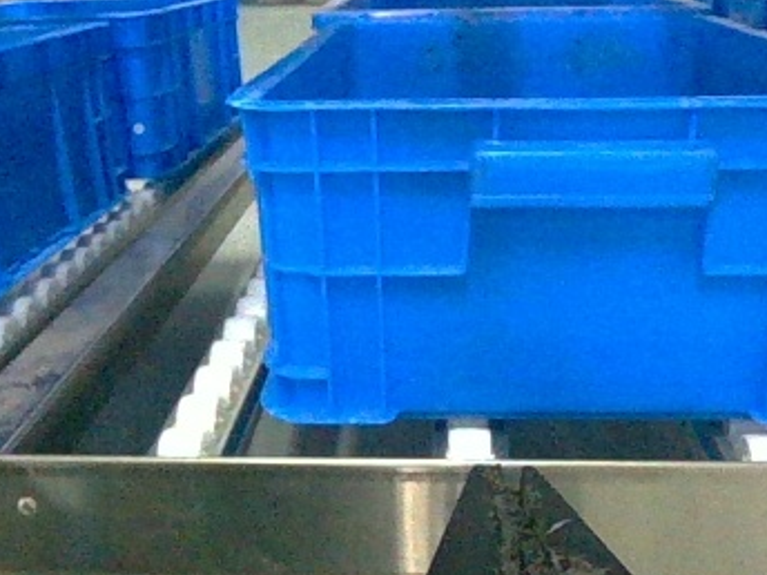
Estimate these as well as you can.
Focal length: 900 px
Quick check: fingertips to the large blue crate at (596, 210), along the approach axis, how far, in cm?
Approximately 29.9 centimeters.
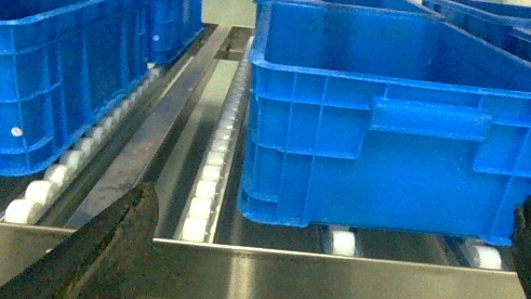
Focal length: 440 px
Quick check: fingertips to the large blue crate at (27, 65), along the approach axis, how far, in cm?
Approximately 31.1 centimeters.
